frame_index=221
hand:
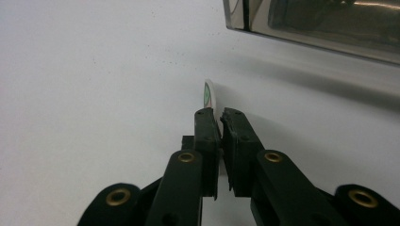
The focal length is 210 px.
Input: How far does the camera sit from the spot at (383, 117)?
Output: 10.8 cm
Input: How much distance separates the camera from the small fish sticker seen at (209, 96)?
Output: 11.0 cm
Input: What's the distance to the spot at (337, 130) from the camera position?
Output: 11.1 cm
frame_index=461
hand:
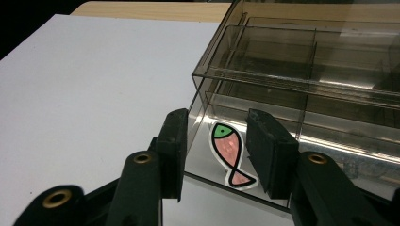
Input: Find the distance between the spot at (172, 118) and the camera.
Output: 9.4 cm
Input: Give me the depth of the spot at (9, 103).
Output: 34.6 cm
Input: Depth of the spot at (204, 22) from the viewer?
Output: 35.8 cm
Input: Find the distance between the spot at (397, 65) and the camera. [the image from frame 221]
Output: 11.5 cm
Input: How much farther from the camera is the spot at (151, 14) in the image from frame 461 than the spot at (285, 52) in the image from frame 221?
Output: 29.7 cm
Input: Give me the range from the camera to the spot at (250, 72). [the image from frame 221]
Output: 13.4 cm
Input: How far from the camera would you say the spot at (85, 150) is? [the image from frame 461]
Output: 26.1 cm
